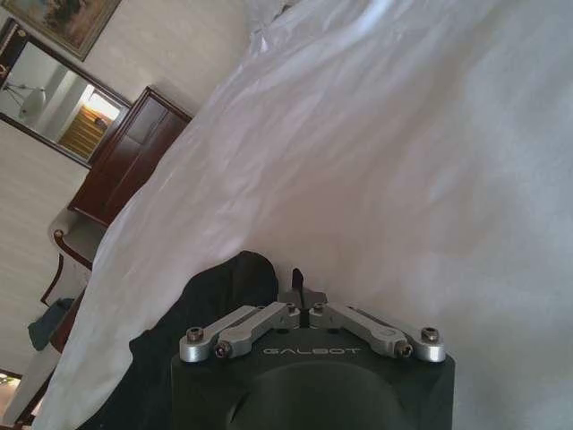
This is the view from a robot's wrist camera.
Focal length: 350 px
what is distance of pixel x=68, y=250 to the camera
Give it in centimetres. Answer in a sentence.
The camera is separated from pixel x=68, y=250 by 258.1 cm.
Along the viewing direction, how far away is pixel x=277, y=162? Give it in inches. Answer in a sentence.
Pixel x=277, y=162 appears at a camera distance of 16.1 in.
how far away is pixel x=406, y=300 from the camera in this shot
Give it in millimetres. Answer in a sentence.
From the viewpoint of this photo, pixel x=406, y=300 is 172 mm away.
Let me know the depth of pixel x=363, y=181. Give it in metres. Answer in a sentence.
Looking through the camera, pixel x=363, y=181 is about 0.256 m away.
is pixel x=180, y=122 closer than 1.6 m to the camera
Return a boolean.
False
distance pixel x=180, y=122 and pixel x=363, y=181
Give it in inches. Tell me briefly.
Straight-line distance, pixel x=180, y=122 to pixel x=363, y=181: 106.4 in.
